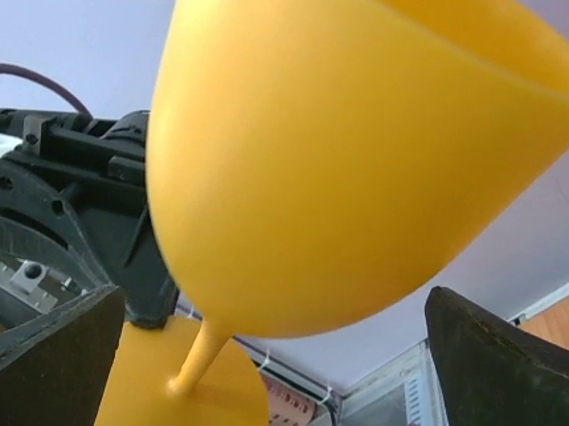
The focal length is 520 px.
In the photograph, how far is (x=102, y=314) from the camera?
0.449ft

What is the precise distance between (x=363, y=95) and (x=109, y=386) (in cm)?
15.0

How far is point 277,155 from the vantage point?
89mm

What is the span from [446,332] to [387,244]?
4.9cm

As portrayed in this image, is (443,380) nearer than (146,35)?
Yes

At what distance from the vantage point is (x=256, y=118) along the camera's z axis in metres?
0.087

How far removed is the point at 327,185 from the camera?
8.8 centimetres

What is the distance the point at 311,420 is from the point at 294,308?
3.031 ft

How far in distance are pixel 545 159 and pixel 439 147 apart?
2.2cm

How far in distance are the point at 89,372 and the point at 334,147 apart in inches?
3.44

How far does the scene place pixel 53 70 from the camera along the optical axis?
63.9 centimetres

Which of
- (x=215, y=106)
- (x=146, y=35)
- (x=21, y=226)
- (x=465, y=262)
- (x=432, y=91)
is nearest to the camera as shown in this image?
(x=432, y=91)

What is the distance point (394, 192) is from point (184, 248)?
54 millimetres

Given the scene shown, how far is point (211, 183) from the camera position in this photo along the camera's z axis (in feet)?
0.332

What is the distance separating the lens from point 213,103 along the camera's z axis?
0.092 metres

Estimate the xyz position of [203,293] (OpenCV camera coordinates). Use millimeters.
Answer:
(-20, 20, 127)

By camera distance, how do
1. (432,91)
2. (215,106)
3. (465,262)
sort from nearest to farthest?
(432,91), (215,106), (465,262)

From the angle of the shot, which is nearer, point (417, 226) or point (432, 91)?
point (432, 91)

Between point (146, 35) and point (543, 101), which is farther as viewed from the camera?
point (146, 35)

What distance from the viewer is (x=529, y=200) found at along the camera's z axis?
2.171 feet

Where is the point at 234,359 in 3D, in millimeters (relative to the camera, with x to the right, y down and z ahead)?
(-21, 61, 212)

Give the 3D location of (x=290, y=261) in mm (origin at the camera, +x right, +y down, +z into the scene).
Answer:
(1, 10, 103)

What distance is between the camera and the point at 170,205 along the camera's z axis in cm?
11.5
